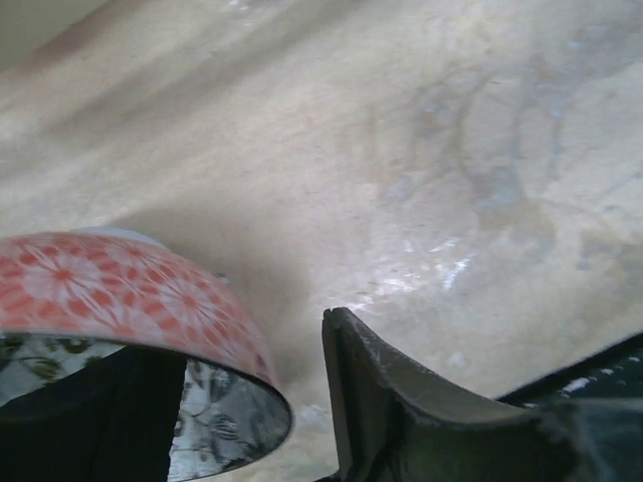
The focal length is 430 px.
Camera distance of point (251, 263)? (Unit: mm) I'd estimate 172 millimeters.
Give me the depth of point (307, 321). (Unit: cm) 17.9 centimeters from the camera.
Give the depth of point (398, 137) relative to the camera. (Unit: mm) 180 millimeters, roughly.
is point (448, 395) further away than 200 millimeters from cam No
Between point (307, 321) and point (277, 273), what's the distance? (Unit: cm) I get 2.4 centimeters.
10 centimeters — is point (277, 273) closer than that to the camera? No
